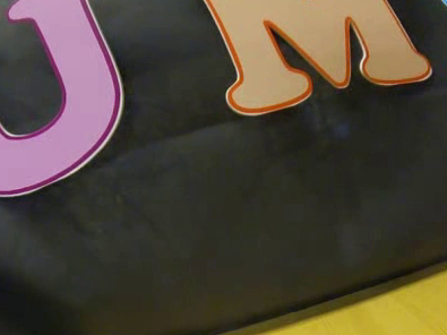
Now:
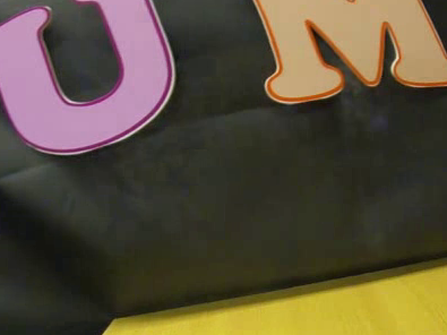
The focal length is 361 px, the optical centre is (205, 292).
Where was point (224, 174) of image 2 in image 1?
[188, 202]
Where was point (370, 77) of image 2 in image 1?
[339, 78]
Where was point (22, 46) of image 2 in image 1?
out of view
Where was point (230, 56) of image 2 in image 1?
[184, 68]
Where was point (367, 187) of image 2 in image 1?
[346, 200]
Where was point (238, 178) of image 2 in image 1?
[204, 204]
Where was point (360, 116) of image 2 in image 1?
[331, 122]
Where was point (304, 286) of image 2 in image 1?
[289, 314]
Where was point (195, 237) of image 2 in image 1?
[164, 274]
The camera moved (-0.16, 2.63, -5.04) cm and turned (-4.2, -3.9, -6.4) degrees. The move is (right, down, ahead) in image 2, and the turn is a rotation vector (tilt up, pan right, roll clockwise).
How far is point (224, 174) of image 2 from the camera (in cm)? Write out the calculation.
Match in image 1: (188, 202)
Lens distortion: too large to triangulate
Depth ~ 46.1 cm
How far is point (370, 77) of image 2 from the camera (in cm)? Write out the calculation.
Match in image 1: (339, 78)
Lens distortion: too large to triangulate
Depth ~ 36.9 cm
